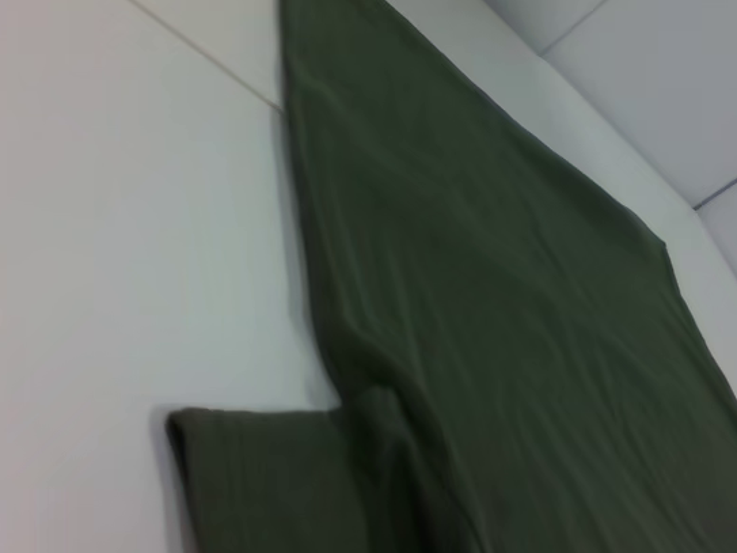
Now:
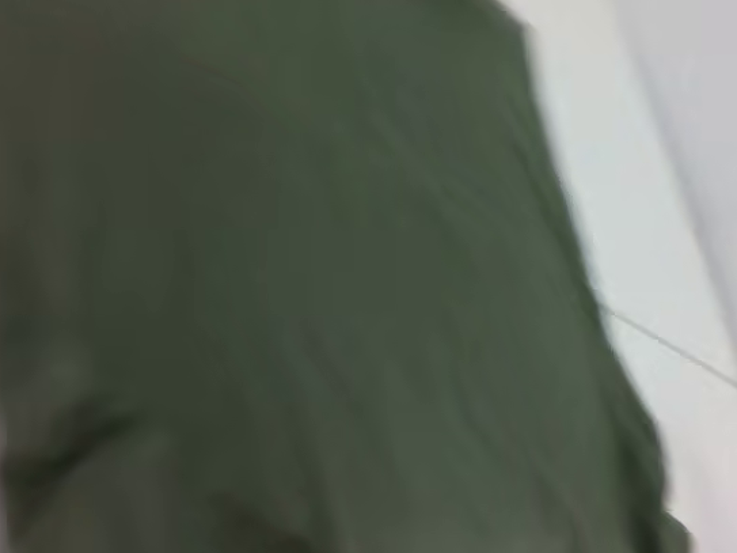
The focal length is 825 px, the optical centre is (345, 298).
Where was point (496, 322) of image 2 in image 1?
[702, 466]
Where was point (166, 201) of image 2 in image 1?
[463, 317]
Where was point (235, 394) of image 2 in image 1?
[541, 464]
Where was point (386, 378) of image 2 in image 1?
[636, 485]
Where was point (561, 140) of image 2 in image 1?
[705, 334]
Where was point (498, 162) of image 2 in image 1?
[666, 340]
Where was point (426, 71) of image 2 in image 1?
[597, 262]
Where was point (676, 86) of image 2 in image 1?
out of view
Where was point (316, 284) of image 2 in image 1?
[569, 399]
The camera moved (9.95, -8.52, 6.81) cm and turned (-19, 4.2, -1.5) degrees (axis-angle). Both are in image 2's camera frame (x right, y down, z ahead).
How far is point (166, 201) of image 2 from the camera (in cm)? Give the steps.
In image 1: (463, 317)
Lens distortion: small
Corrected for the turn = (463, 317) rotated by (19, -4.2, 1.5) degrees = (409, 38)
Disparity in x = 409 - 166 = 243 px
Pixels from centre = 409 - 345 = 64 px
Depth = (focal length * move right - pixels from centre * move ahead) / disparity = (825 * 9.95 - 64 * 6.81) / 243 = (8208.75 - 435.84) / 243 = 7772.91 / 243 = 32.0 cm
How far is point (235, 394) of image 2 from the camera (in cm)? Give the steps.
In image 1: (541, 464)
Lens distortion: small
Corrected for the turn = (541, 464) rotated by (19, -4.2, 1.5) degrees = (475, 191)
Disparity in x = 475 - 235 = 240 px
Pixels from centre = 475 - 345 = 130 px
Depth = (focal length * move right - pixels from centre * move ahead) / disparity = (825 * 9.95 - 130 * 6.81) / 240 = (8208.75 - 885.3) / 240 = 7323.45 / 240 = 30.5 cm
